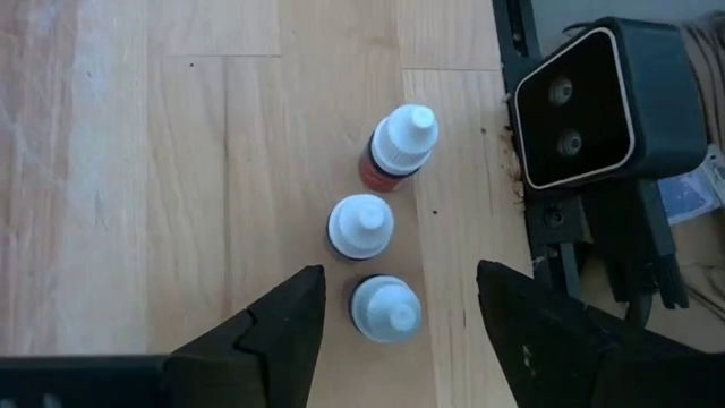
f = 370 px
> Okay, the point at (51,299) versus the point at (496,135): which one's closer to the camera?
The point at (51,299) is the nearer one.
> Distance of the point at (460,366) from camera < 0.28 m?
Yes
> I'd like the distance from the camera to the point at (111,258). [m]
Depth: 0.117 m.
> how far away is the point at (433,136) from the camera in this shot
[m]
0.098 m or so.
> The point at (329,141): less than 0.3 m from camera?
Yes
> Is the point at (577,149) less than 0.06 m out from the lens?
No
